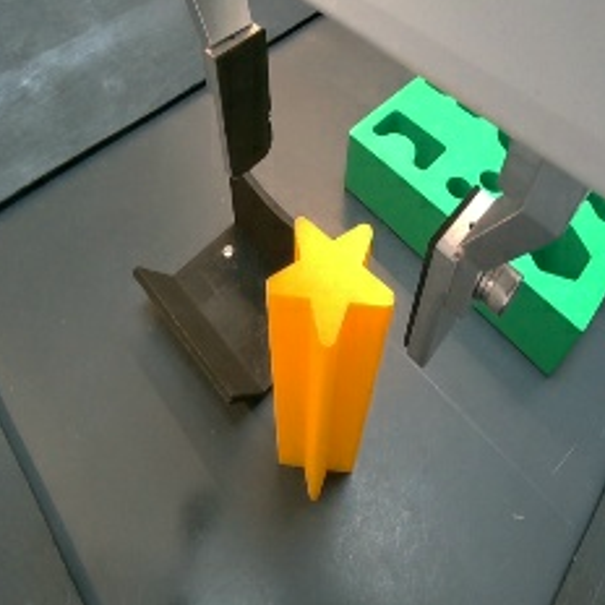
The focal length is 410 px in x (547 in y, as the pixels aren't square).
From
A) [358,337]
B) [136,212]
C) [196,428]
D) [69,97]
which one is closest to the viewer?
[358,337]

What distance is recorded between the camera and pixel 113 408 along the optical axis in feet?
1.001

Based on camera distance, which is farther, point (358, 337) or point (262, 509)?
point (262, 509)

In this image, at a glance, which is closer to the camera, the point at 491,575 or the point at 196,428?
the point at 491,575

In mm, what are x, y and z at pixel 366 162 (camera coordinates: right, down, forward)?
(60, -97, 380)

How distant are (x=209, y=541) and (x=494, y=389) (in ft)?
0.744

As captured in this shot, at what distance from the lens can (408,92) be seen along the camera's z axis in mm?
411

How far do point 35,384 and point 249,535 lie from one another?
0.624 ft

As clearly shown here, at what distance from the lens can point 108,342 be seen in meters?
0.331

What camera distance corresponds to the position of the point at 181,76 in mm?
482

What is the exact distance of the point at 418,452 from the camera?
29.2 centimetres

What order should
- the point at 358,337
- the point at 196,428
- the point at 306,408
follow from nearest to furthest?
the point at 358,337
the point at 306,408
the point at 196,428

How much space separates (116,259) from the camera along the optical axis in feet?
1.217

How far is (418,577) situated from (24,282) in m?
0.364

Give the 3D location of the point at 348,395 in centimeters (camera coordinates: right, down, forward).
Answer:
(2.4, 3.6, 21.2)

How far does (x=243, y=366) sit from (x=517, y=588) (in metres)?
0.216

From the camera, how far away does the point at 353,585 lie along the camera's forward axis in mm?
252

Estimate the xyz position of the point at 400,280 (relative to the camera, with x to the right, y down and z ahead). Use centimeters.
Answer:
(8.8, -1.5, 36.4)

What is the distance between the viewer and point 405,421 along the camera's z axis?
303 millimetres

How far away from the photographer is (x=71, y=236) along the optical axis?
0.384 meters

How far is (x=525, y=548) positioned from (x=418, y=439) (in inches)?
3.33

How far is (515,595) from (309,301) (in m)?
0.208

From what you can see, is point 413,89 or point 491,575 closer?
point 491,575
